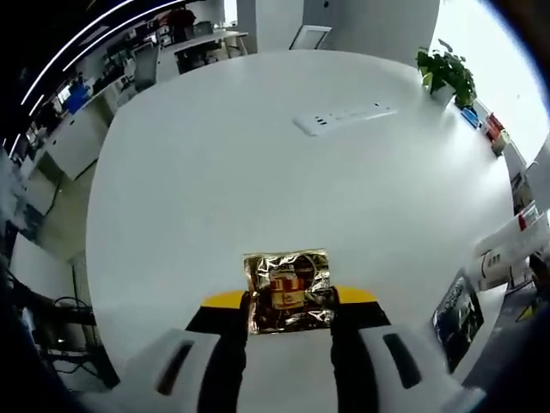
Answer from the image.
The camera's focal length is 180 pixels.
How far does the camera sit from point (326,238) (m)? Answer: From the viewpoint of this photo, point (326,238) is 0.195m away.
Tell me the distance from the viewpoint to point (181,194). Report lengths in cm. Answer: Along the camera's viewing axis, point (181,194) is 22.2cm out.
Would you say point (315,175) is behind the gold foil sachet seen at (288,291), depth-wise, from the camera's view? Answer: yes
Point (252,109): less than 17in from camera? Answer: yes
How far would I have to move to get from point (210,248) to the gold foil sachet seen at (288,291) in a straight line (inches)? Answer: Measured point to point, point (210,248) and the gold foil sachet seen at (288,291) are 4.4in apart.
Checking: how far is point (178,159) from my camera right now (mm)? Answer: The distance from the camera to point (178,159) is 254mm.
